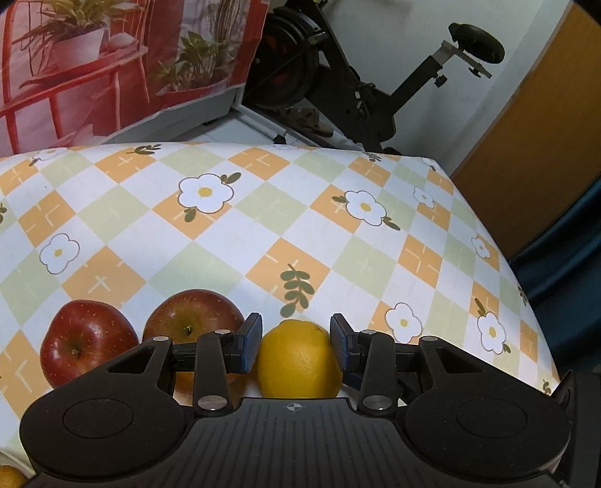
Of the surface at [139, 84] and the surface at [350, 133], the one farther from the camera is the surface at [350, 133].
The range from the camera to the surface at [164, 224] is two hundred thirty millimetres.
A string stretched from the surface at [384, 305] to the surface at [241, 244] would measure one hundred forty-one millimetres.
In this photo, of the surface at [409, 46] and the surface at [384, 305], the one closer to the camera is the surface at [384, 305].
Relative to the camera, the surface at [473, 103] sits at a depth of eight hundred ninety-six millimetres.
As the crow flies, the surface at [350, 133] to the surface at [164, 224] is one thousand sixteen millimetres.
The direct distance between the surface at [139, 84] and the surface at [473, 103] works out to one thousand two hundred sixty millimetres.
